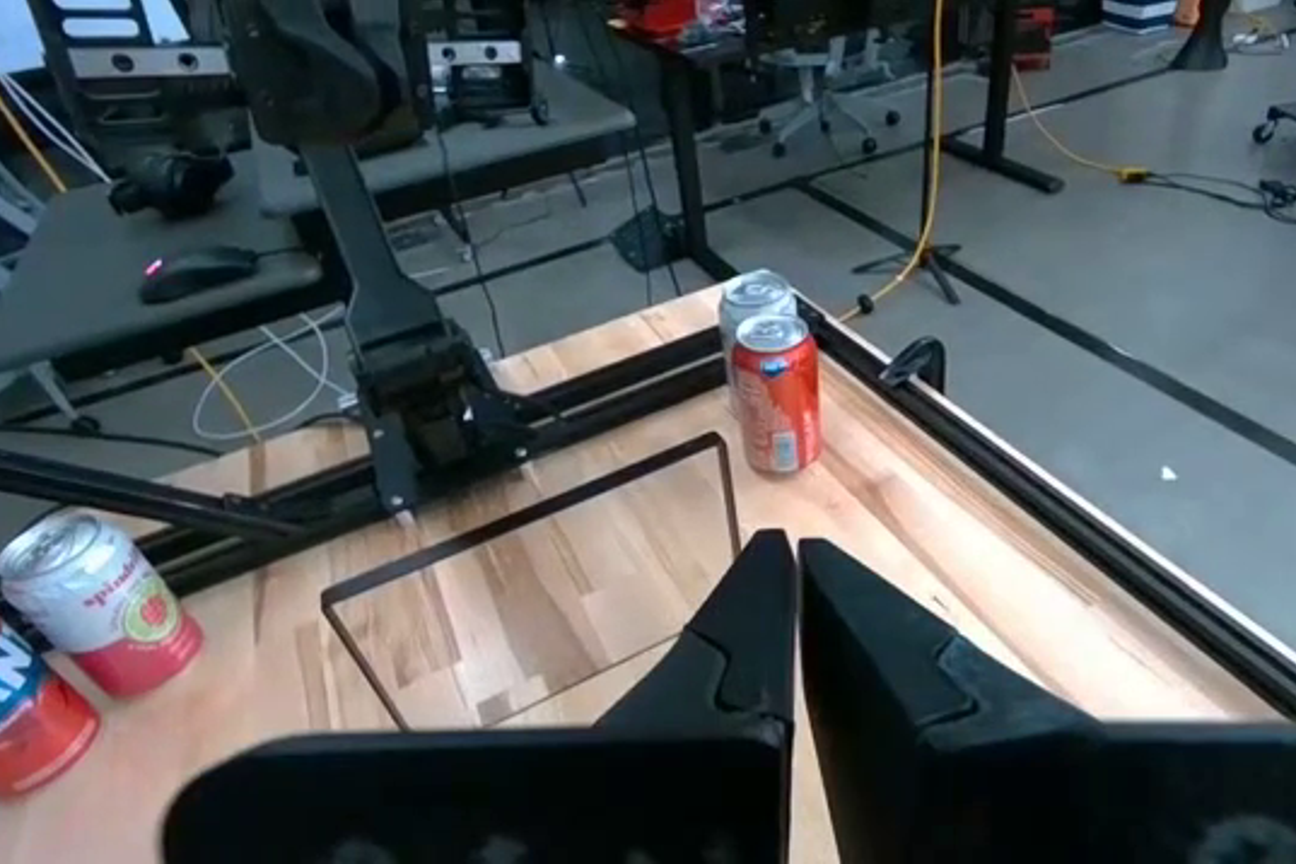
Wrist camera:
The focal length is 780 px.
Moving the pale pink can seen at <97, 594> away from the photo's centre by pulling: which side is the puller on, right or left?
left
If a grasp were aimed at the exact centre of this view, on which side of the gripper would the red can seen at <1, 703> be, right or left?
left
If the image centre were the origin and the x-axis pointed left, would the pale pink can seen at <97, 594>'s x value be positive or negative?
positive
